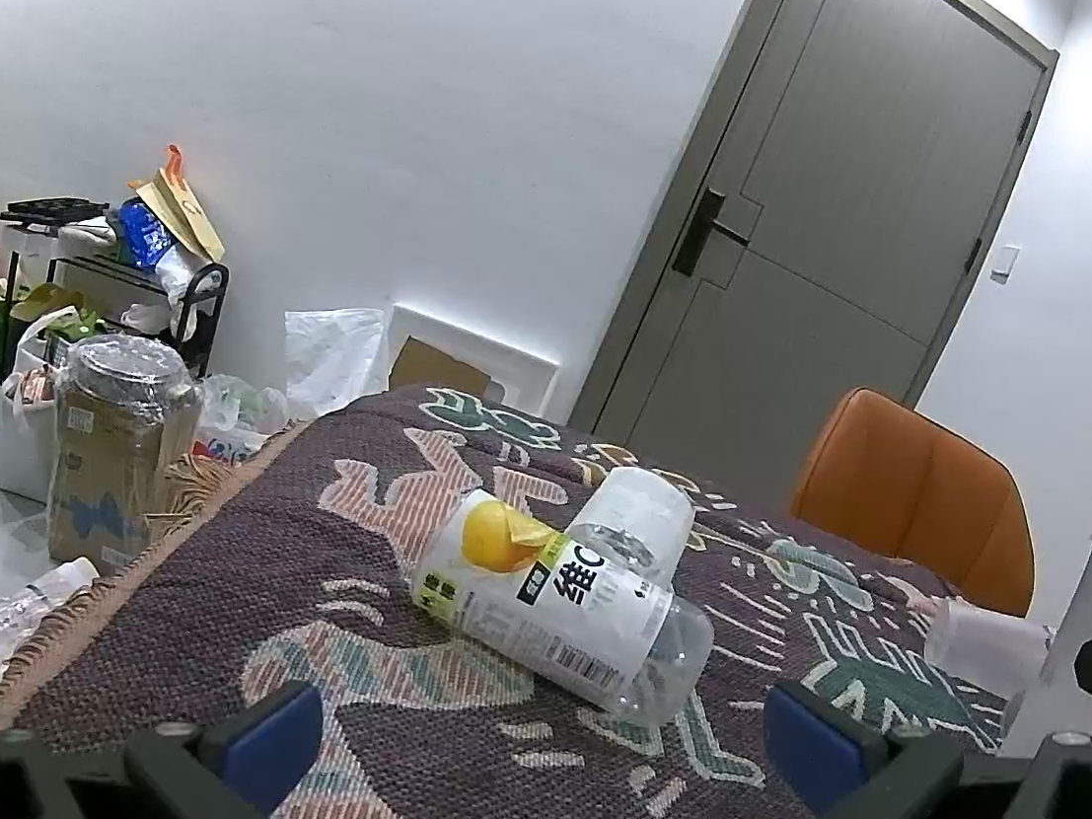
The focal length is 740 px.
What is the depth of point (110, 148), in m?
1.576
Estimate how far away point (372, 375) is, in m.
1.743
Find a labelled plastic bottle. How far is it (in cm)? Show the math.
Location: (501, 578)
Endpoints: (433, 538), (695, 682)
Apparent size = √((695 − 433)² + (682 − 538)²) = 299 px
Actual size ≈ 13.1 cm
Depth = focal length × actual size / apparent size = 740 × 13.1 / 299 = 32.4 cm
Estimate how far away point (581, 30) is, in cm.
149.4
